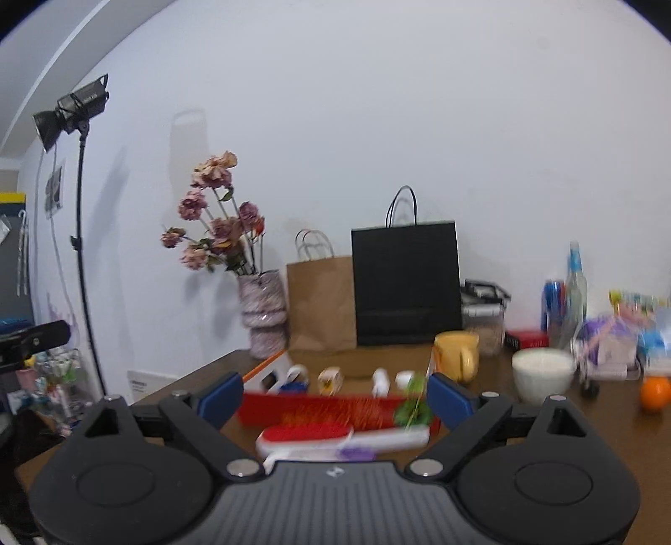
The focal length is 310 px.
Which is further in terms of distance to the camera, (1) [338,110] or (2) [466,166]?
(1) [338,110]

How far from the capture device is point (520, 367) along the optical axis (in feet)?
1.441

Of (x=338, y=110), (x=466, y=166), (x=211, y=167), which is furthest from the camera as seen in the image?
(x=338, y=110)

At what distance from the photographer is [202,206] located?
725 millimetres

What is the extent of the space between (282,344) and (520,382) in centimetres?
65.2

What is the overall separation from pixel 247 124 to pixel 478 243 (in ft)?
2.684

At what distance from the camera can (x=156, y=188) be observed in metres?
1.062

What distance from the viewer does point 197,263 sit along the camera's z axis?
0.784 meters

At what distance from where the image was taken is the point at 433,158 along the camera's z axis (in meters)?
0.754

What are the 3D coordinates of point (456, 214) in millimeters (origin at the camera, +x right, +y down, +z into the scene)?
(316, -235, 764)

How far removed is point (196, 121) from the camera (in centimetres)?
95.8

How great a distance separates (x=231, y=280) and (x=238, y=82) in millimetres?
732

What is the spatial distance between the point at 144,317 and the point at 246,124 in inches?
35.46

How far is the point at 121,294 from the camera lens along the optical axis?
1220mm

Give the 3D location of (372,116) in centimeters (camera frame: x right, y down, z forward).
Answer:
(10.2, -53.4, 78.1)

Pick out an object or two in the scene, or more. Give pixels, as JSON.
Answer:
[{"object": "orange", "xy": [654, 392]}]

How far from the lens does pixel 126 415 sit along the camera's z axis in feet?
0.222

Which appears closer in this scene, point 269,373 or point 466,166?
point 269,373
